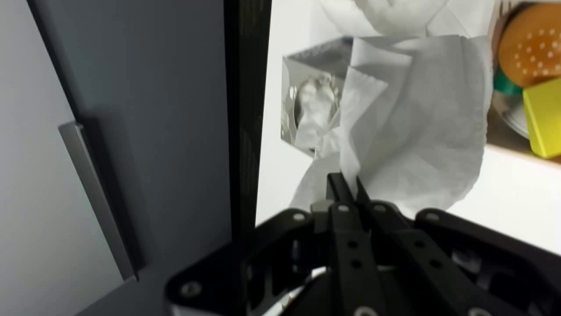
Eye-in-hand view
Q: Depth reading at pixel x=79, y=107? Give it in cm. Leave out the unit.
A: 134.9
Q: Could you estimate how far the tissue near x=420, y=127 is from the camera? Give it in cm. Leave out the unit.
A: 17.0
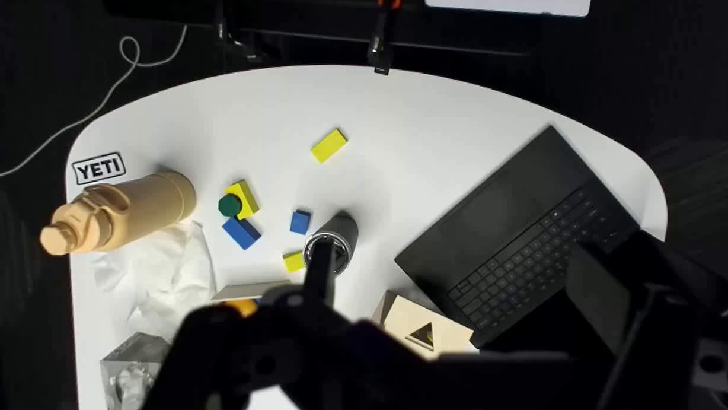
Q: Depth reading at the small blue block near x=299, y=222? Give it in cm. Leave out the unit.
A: 77.2
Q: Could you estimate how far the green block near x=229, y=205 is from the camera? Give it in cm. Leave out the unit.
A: 76.3
